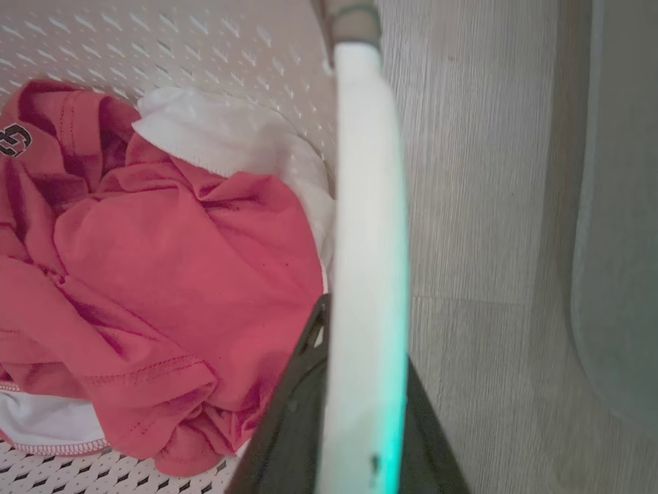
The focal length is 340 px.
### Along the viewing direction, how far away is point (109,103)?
around 7.3 inches

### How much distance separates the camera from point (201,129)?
around 6.8 inches

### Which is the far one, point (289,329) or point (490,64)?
point (490,64)

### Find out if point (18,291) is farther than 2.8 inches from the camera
yes

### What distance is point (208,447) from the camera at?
around 6.8 inches

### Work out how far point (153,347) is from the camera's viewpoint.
around 6.1 inches

